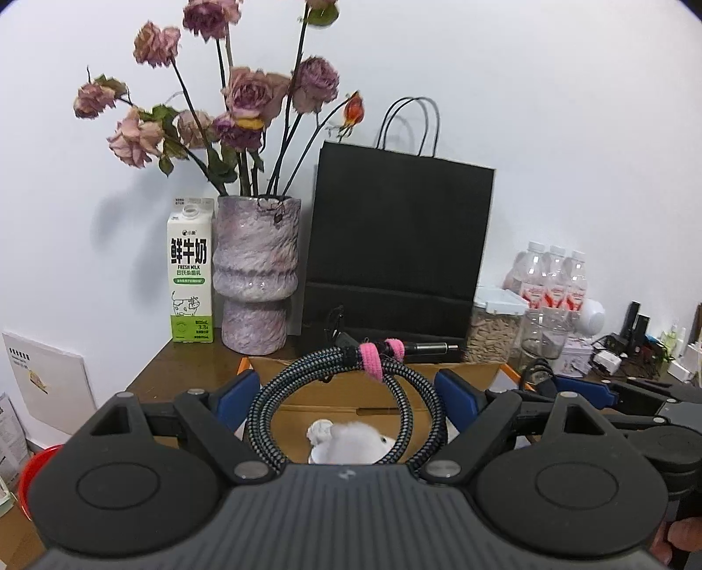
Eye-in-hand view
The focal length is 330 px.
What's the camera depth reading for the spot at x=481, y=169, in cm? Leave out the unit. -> 41.7
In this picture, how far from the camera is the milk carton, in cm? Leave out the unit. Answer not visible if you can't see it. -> 47.1
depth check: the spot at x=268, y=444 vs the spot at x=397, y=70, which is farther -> spot at x=397, y=70
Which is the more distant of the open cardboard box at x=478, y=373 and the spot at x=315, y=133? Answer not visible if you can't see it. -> spot at x=315, y=133
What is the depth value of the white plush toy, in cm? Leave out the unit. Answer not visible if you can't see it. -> 25.3
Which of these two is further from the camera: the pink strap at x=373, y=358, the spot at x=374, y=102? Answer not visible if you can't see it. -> spot at x=374, y=102
